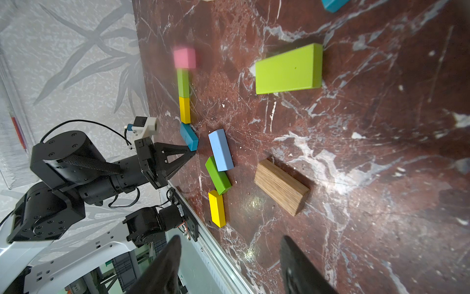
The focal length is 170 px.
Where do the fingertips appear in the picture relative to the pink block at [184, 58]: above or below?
The fingertips appear below the pink block at [184, 58] in the picture.
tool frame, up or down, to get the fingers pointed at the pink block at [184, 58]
In the gripper's frame, the vertical direction toward the pink block at [184, 58] is up.
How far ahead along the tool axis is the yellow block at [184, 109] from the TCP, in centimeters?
It's 27.3cm.
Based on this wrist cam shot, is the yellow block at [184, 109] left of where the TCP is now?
yep
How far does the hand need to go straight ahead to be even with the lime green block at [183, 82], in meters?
The lime green block at [183, 82] is 0.275m ahead.
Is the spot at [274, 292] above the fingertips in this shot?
Nope.
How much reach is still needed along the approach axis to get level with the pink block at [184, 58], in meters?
Close to 0.257m.
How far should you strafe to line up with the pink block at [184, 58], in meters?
For the pink block at [184, 58]: 0.080m to the left.
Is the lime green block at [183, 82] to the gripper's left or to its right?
Left, that's it.
